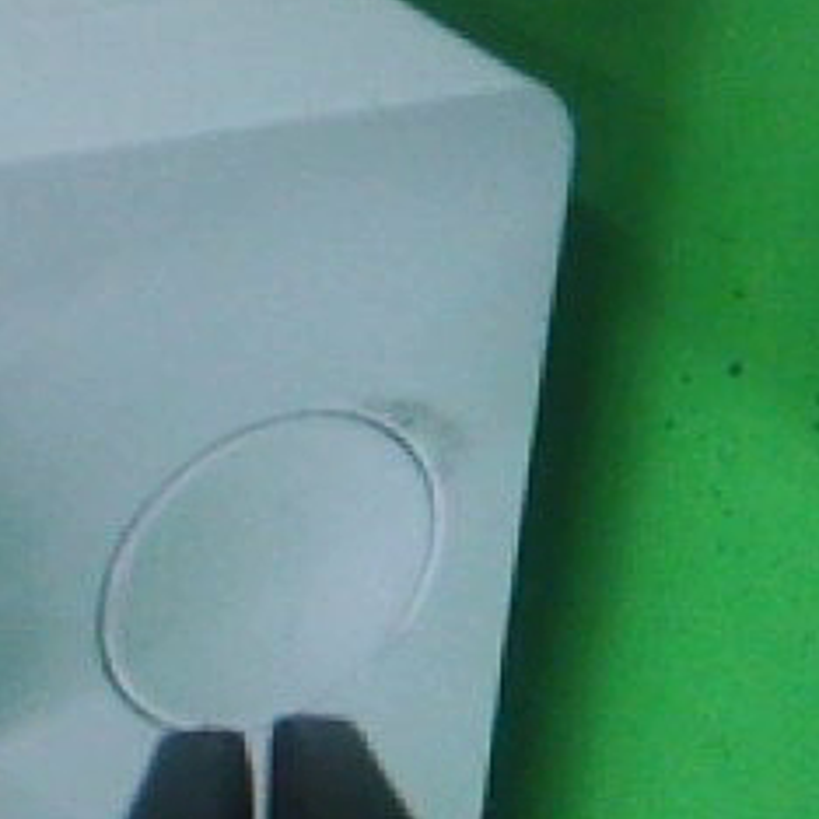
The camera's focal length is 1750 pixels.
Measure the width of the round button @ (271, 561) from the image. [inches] 1.3 inches
